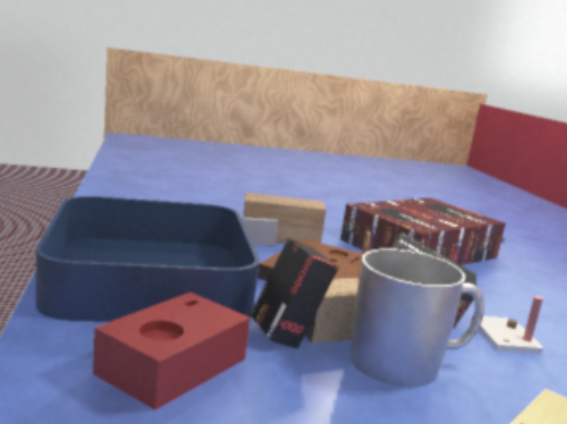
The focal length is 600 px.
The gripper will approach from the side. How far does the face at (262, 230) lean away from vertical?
~0 deg
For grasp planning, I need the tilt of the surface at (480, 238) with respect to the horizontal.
~90 deg
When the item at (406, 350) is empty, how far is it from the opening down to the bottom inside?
~3.9 inches
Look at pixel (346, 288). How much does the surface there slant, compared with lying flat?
~2 deg
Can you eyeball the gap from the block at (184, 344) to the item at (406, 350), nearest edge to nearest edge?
~4.1 inches
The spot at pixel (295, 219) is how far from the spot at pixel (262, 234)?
~2.3 inches
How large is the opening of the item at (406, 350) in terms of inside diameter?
~3.7 inches
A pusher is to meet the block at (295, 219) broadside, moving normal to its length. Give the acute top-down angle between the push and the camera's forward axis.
~2 deg
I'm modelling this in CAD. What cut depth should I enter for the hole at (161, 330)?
~0.4 inches
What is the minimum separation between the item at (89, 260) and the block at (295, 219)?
~2.2 inches
